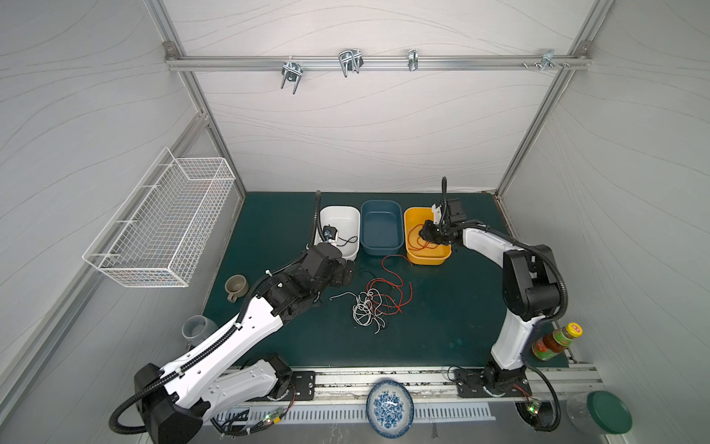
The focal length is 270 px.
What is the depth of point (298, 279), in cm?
55.2
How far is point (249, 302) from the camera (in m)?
0.482
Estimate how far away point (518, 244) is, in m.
0.564
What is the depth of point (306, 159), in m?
1.127
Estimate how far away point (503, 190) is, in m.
1.243
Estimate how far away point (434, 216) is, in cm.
92.3
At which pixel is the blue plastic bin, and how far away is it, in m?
(382, 222), 1.128 m
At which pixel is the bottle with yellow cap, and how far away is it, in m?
(546, 347), 0.743 m
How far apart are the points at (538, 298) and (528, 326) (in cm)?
7.9
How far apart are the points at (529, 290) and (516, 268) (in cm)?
4.7
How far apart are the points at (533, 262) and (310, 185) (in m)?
0.920
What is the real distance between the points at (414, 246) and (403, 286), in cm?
17.9
